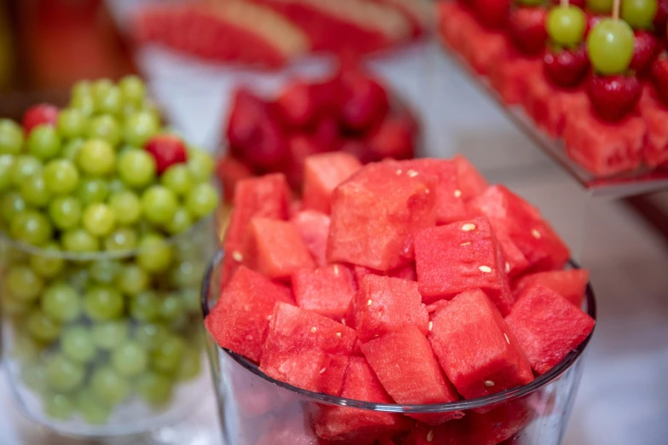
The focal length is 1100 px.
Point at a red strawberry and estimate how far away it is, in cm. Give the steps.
Location: (613, 95)
Endpoints: (589, 98), (641, 91)
Span in pixels = √((641 - 589)² + (98 - 91)²) = 52 px
Actual span ≈ 2.5 cm
Depth = focal length · actual span / span in pixels = 1100 · 2.5 / 52 = 52.9 cm
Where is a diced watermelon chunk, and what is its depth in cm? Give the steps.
Location: (477, 347)
Endpoints: (449, 303), (506, 389)
Span in pixels = √((506 - 449)² + (389 - 303)²) = 103 px
Actual span ≈ 4.1 cm
Depth = focal length · actual span / span in pixels = 1100 · 4.1 / 103 = 43.8 cm
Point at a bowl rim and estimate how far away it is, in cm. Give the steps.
Location: (422, 407)
Endpoints: (217, 352), (572, 366)
Span in pixels = √((572 - 217)² + (366 - 352)²) = 355 px
Actual span ≈ 14.1 cm
Depth = focal length · actual span / span in pixels = 1100 · 14.1 / 355 = 43.7 cm
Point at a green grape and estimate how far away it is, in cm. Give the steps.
Location: (109, 386)
Endpoints: (92, 374), (125, 398)
Span in pixels = √((125 - 92)² + (398 - 374)²) = 41 px
Actual span ≈ 2.2 cm
Depth = focal length · actual span / span in pixels = 1100 · 2.2 / 41 = 59.0 cm
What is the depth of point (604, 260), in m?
0.71
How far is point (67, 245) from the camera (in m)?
0.57
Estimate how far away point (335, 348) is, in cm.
45.5
